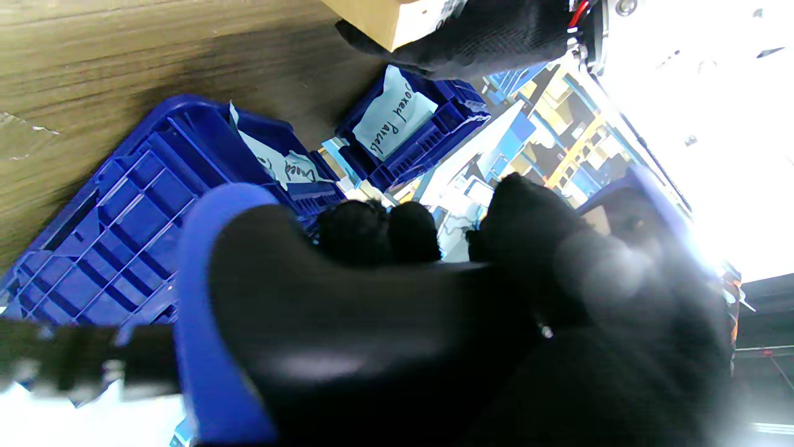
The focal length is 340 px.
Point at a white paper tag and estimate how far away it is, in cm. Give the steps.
Location: (401, 109)
Edges: (361, 144), (412, 88)
Span in pixels = √((412 − 361)² + (144 − 88)²) = 76 px
Real span ≈ 12.4 cm
Depth = focal length × real span ÷ span in pixels = 340 × 12.4 ÷ 76 = 55.5 cm
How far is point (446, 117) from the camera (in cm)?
51.7
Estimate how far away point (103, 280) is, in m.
0.260
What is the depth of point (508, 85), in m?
1.071
